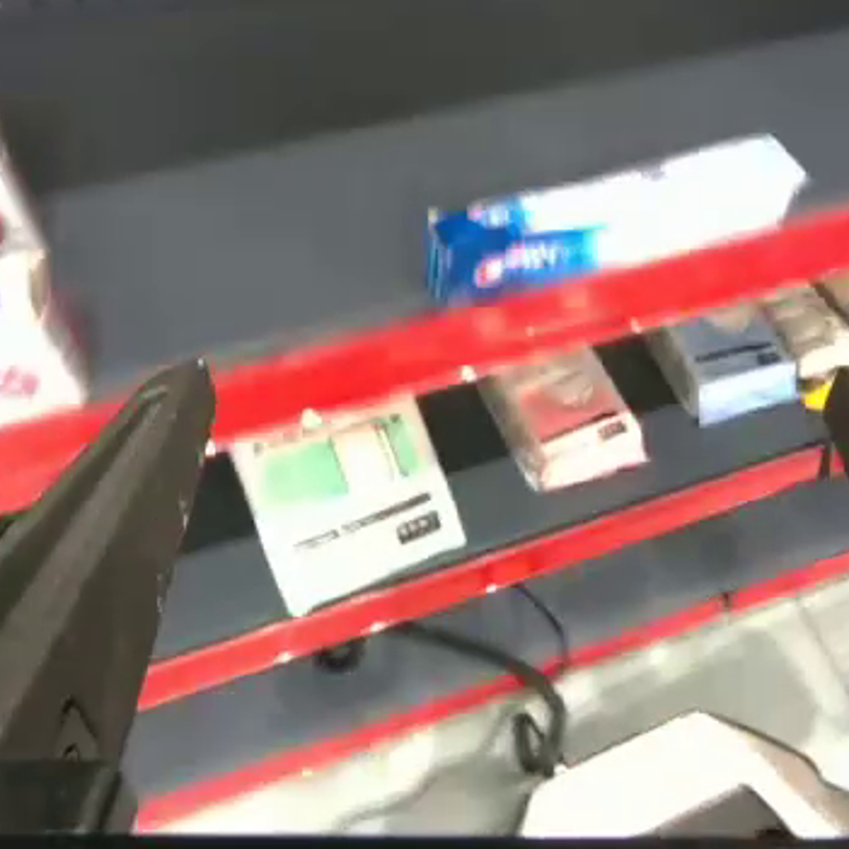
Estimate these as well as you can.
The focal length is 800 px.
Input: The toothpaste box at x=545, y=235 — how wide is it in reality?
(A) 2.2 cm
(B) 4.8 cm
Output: B
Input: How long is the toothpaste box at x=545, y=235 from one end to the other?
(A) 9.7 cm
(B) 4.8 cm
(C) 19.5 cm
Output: C
